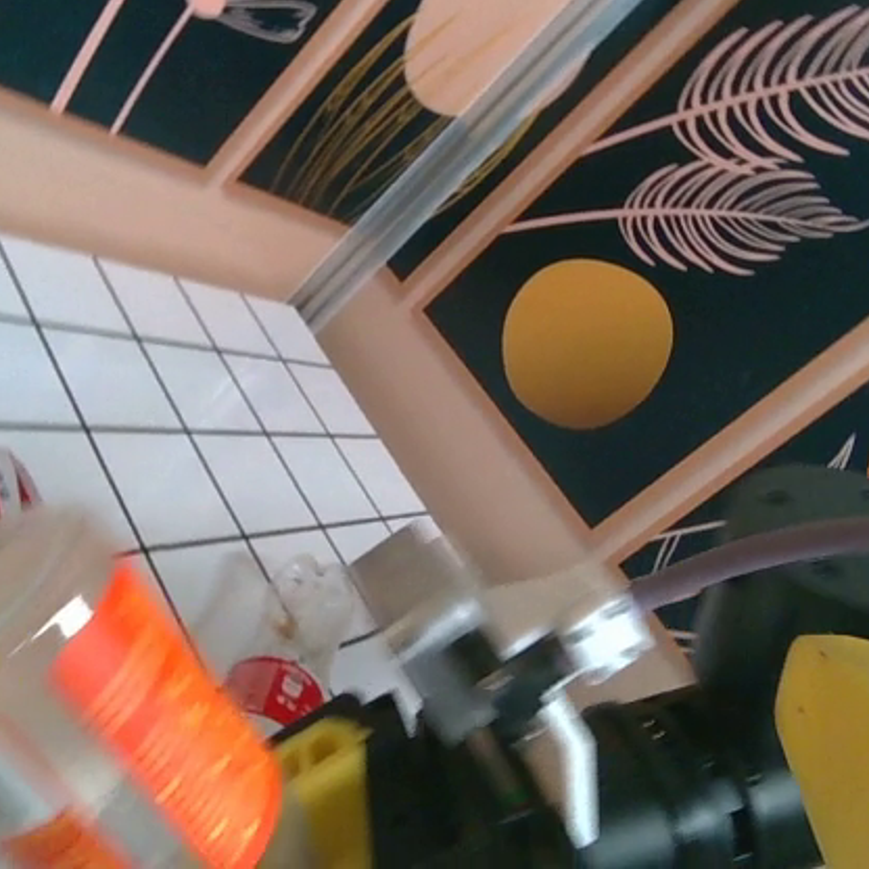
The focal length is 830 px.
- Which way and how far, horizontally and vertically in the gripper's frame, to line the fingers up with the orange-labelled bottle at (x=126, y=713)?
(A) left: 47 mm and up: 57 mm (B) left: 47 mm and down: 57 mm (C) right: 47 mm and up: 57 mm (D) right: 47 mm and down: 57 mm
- (B)
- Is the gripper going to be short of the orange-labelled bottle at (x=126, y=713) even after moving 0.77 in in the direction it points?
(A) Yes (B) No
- (A)
